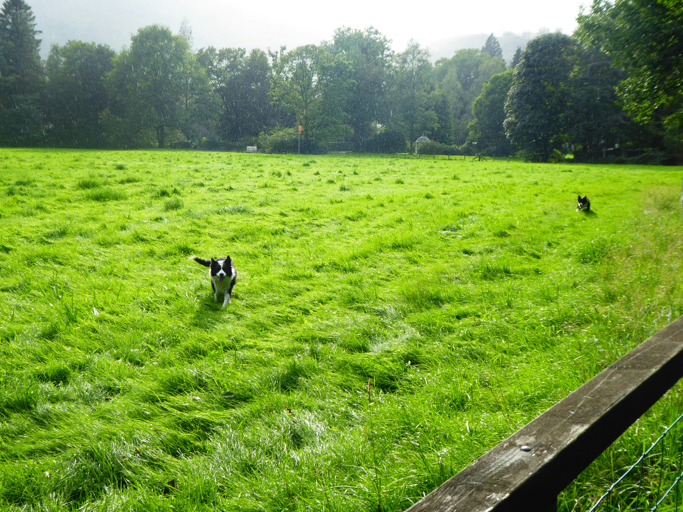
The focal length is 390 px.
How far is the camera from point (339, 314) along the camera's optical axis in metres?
5.49

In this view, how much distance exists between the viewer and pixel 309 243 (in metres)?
8.88

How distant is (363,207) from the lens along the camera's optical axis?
12273mm

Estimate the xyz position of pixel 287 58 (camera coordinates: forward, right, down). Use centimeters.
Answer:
(5647, -779, -2850)

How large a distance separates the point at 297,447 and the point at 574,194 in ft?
50.6

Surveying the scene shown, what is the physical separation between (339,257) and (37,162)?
21.6 metres

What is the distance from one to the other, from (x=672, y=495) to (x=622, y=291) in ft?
11.9

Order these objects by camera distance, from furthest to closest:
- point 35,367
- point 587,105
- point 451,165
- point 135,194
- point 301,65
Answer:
point 301,65
point 587,105
point 451,165
point 135,194
point 35,367

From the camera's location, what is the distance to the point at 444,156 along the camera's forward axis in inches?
2242

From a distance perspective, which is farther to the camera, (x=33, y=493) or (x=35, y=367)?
(x=35, y=367)

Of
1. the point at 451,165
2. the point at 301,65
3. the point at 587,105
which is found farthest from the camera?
the point at 301,65

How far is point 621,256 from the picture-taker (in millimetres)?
6871

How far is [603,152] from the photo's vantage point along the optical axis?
42.0 meters

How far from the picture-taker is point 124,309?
5441mm

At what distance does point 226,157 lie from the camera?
31375 mm

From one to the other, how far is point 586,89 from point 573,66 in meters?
3.52

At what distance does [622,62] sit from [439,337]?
23.0m

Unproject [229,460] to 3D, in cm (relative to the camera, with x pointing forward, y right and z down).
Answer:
(280, -80, 146)

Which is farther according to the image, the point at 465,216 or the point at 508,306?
the point at 465,216

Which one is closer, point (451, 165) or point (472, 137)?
point (451, 165)

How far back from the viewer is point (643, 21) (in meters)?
16.8

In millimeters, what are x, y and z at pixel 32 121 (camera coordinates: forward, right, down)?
(54531, -42990, -18757)

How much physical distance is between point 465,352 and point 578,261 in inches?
168
